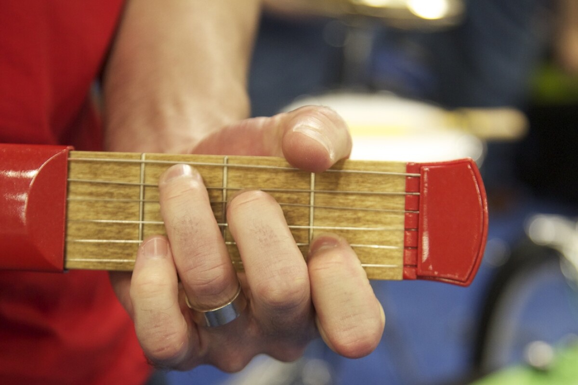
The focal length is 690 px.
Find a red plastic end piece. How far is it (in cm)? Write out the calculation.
Position in the image: (448, 223)
Opposite edges: (444, 281), (453, 160)
Size in pixels = sqrt((453 - 444)^2 + (281 - 160)^2) = 121 px
Real size ≈ 5.3 cm
Distance = focal length * real size / size in pixels = 690 * 5.3 / 121 = 30.2 cm
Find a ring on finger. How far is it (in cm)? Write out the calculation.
Position in the image: (220, 311)
Opposite edges: (194, 320), (246, 302)
Size in pixels = sqrt((246 - 194)^2 + (320 - 302)^2) = 55 px
Real size ≈ 2.5 cm
Distance = focal length * real size / size in pixels = 690 * 2.5 / 55 = 31.4 cm
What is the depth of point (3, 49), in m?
0.32
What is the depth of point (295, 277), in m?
0.30
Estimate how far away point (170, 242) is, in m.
0.30
